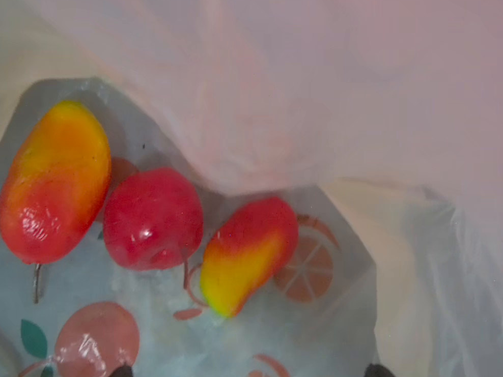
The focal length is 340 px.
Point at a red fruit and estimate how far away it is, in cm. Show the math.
Pixel: (154, 220)
Opposite edges: (103, 218), (203, 218)
Apparent size = 203 − 103 = 100 px
Physical size ≈ 6.0 cm
Depth = focal length × physical size / apparent size = 340 × 6.0 / 100 = 20.4 cm
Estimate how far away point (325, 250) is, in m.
0.28
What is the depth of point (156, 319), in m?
0.22
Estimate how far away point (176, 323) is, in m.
0.23
